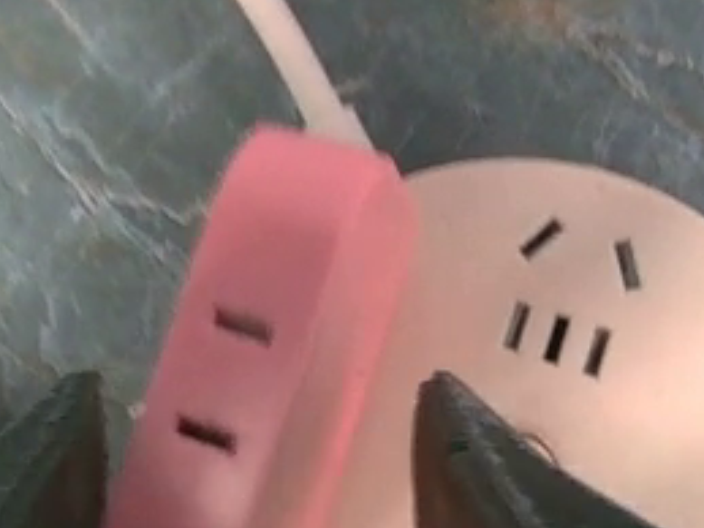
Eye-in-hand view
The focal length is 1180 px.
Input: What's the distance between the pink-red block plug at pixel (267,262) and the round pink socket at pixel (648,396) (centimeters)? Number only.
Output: 7.1
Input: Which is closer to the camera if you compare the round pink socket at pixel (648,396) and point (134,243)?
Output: round pink socket at pixel (648,396)
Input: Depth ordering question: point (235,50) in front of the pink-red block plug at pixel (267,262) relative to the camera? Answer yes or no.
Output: no
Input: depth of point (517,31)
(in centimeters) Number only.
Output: 22.1
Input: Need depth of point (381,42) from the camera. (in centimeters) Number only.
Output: 22.3
